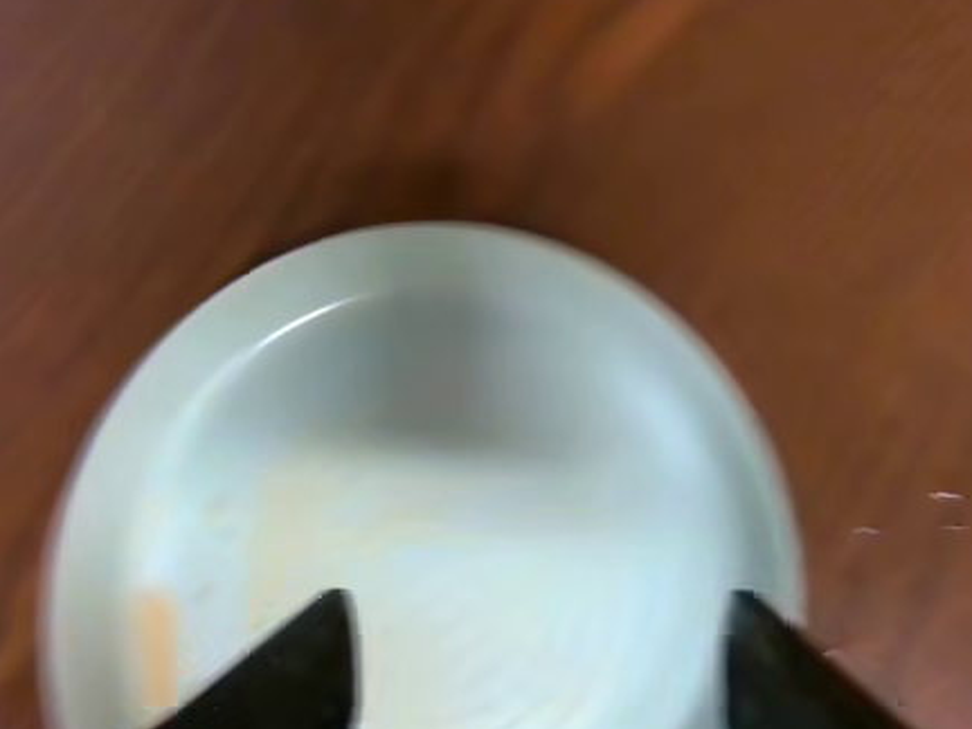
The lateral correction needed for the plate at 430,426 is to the left.
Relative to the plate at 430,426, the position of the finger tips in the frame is lower.
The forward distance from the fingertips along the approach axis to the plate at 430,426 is 11.0 centimeters.
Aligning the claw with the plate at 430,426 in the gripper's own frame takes 2.9 centimeters left and 2.4 centimeters down.
